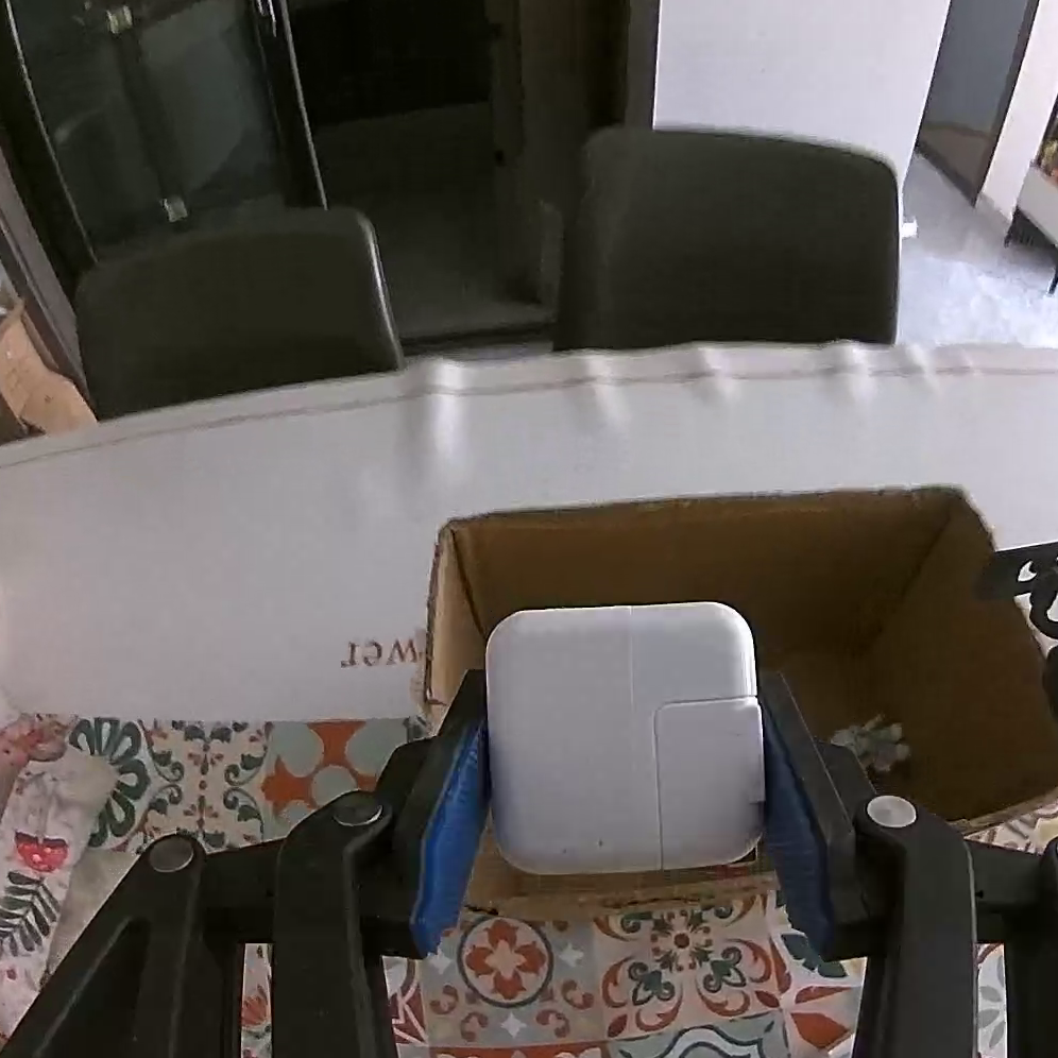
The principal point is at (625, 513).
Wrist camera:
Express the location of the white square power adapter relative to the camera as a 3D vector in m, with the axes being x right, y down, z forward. (0.001, 0.033, 0.097)
